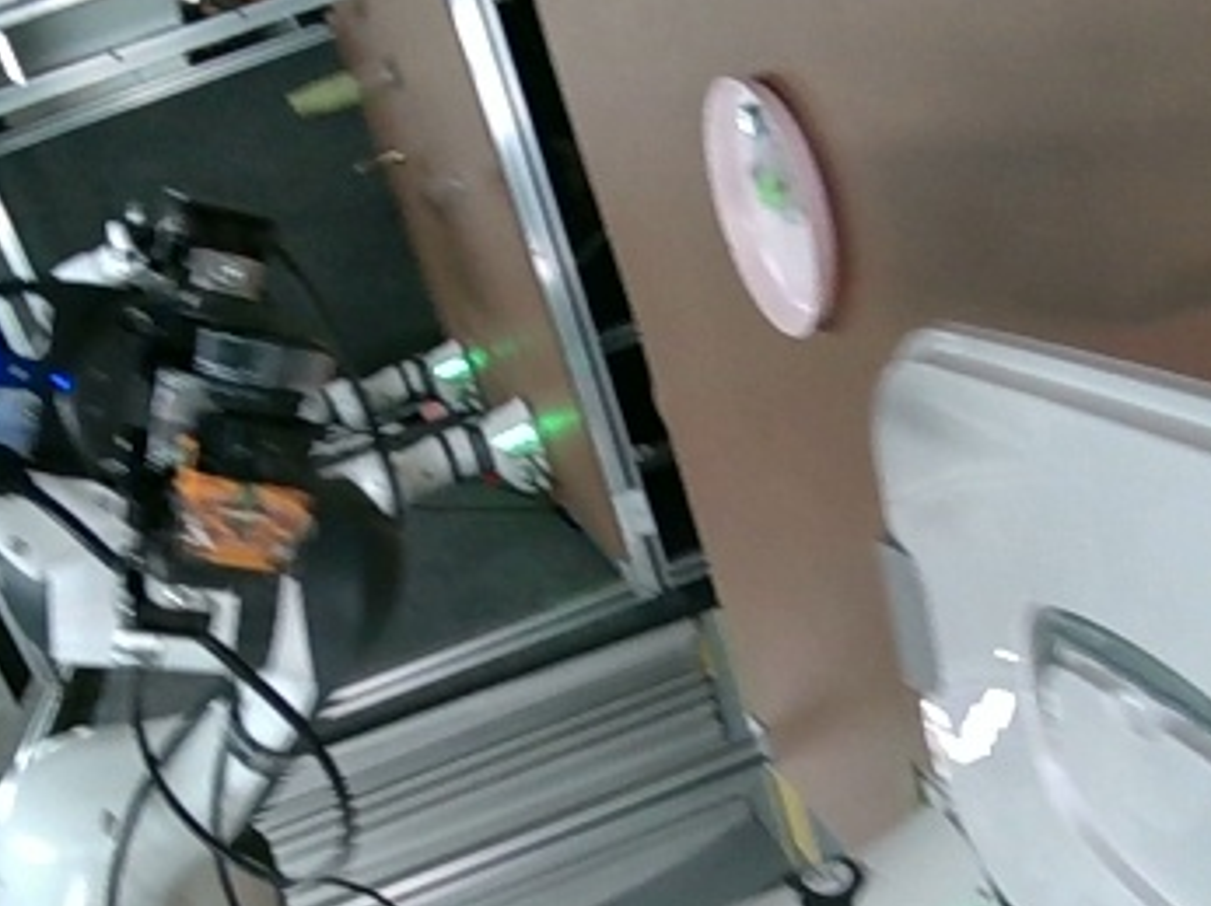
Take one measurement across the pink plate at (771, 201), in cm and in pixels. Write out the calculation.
Actual size ~ 18.1 cm
Edge pixels: (729, 78), (813, 331)
Size in pixels = sqrt((813 - 729)**2 + (331 - 78)**2) = 267 px
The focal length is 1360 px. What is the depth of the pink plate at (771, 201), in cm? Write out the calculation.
Depth = focal length * actual size / size in pixels = 1360 * 18.1 / 267 = 92.2 cm
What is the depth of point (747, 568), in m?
1.484
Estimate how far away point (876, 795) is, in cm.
130.6
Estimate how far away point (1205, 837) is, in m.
0.370
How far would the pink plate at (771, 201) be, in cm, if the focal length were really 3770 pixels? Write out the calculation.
Depth = focal length * actual size / size in pixels = 3770 * 18.1 / 267 = 255.6 cm
